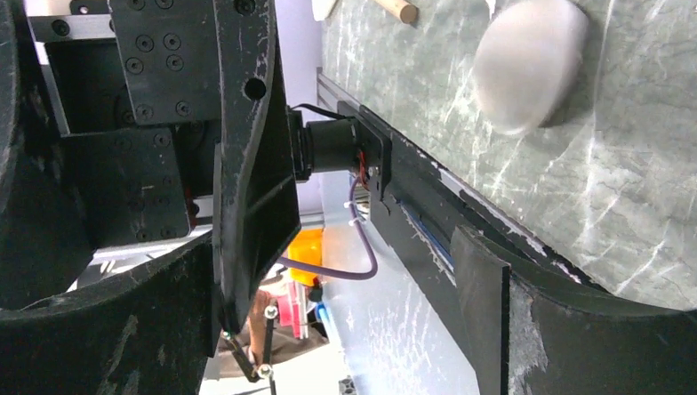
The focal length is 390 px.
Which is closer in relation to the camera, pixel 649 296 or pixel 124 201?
pixel 649 296

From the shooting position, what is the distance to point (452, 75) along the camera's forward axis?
0.261 metres

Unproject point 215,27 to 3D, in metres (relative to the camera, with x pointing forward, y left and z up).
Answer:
(0.151, 0.052, 0.067)

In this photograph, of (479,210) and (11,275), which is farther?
(479,210)

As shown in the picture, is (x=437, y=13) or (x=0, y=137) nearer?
(x=0, y=137)

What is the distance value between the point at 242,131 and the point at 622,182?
0.471 ft

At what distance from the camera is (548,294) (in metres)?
0.078

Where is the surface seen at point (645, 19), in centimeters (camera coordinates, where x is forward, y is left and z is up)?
(12.9, -10.4, 6.2)

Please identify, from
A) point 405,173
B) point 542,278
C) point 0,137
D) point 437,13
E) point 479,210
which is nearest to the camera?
point 542,278

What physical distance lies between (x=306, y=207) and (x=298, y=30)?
34.9 cm

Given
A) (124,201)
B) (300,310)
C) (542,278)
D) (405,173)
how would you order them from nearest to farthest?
1. (542,278)
2. (124,201)
3. (405,173)
4. (300,310)

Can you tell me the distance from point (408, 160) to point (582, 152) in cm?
19.2

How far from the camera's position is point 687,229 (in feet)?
0.405

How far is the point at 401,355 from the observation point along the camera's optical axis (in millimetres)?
416

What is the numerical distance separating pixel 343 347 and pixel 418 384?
40.3 cm

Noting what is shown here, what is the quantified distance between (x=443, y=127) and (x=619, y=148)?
5.67 inches

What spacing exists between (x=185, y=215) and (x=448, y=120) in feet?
0.609

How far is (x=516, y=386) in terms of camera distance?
85 mm

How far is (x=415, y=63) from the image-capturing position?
314 millimetres

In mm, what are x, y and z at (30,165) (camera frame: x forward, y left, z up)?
(125, 101, 10)

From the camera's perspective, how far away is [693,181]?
0.120m

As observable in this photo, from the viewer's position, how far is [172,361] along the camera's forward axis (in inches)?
3.78

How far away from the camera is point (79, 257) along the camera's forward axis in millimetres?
148
